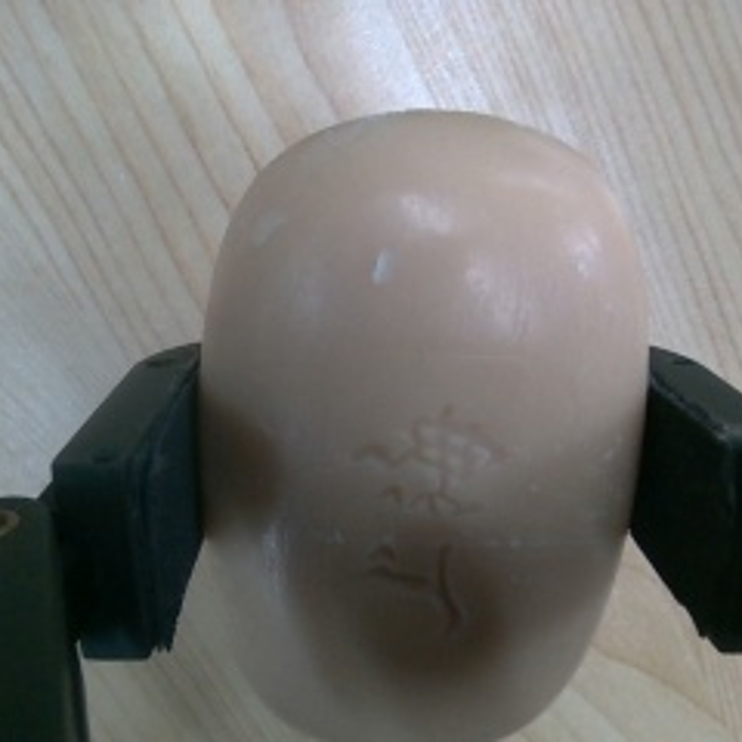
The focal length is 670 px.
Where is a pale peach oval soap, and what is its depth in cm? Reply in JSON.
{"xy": [425, 341], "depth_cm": 7.3}
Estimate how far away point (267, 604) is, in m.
0.086
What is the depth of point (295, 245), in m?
0.075
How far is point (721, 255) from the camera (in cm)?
15.2
